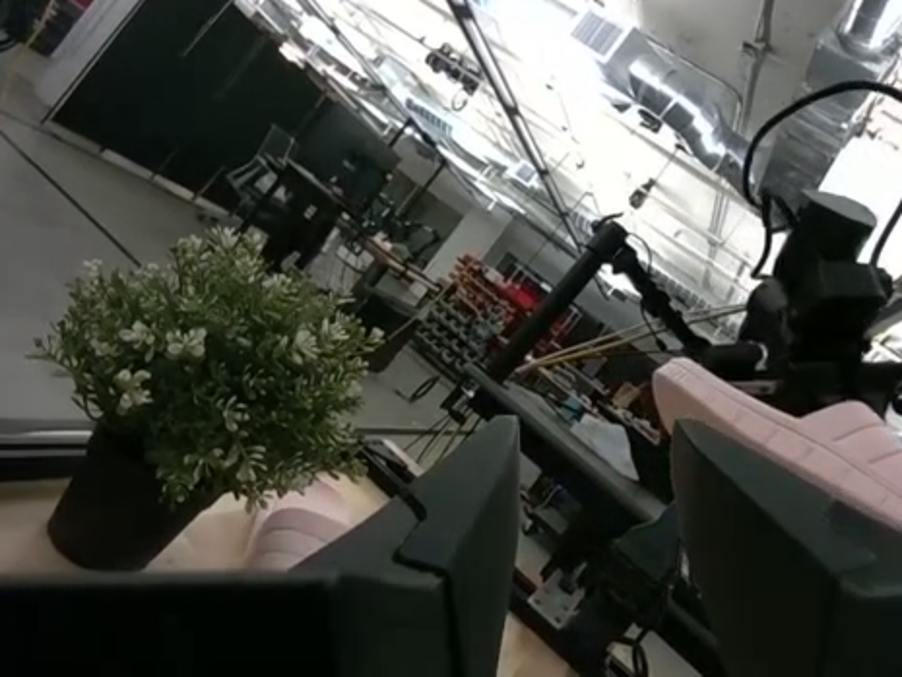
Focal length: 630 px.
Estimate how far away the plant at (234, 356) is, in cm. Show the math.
True span ≈ 13.5 cm
Edge pixels: (137, 446), (311, 285)
Span in the image = √((311 - 137)² + (446 - 285)²) = 237 px
Distance from the camera = focal length · true span / span in the image = 630 · 13.5 / 237 = 35.9 cm
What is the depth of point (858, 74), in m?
2.32
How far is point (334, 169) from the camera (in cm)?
444.2
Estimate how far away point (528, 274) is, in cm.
486.7
